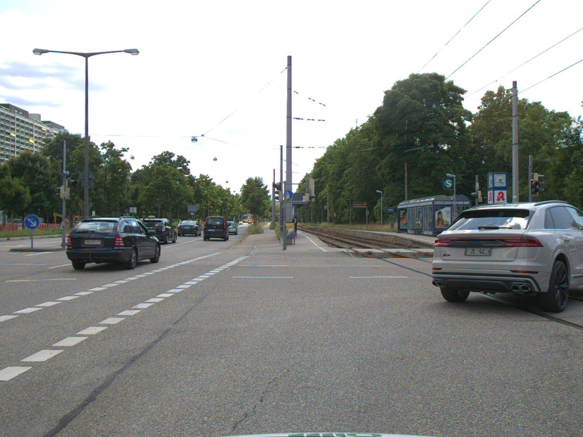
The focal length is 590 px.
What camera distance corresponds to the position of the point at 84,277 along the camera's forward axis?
14.6 m

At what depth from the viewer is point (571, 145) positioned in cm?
7115

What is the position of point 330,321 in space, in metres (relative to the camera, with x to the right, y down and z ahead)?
(0.56, 1.40, 8.39)

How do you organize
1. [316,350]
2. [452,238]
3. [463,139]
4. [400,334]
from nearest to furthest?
[316,350], [400,334], [452,238], [463,139]

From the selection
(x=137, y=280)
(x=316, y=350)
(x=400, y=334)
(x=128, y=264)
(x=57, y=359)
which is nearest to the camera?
(x=57, y=359)

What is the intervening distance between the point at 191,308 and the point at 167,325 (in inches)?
58.9

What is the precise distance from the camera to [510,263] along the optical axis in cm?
860

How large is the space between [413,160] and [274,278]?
61817 millimetres

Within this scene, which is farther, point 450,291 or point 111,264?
point 111,264

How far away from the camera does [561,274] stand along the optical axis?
29.5 feet

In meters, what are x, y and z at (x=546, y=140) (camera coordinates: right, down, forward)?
(29.49, -8.57, 67.39)

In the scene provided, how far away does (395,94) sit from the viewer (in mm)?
73034

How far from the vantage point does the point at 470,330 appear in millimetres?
7561

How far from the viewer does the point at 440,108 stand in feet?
242

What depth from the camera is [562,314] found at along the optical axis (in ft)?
28.9

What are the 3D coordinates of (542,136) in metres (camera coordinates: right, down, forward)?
(28.92, -9.02, 67.30)

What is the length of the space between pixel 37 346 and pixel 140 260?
35.3 feet

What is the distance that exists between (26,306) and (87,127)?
24494 millimetres

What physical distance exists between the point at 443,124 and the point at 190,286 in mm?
67393

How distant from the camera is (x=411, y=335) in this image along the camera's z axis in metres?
7.31

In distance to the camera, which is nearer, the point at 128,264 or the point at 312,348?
the point at 312,348

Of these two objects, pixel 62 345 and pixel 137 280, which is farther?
pixel 137 280

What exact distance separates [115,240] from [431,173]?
202 ft
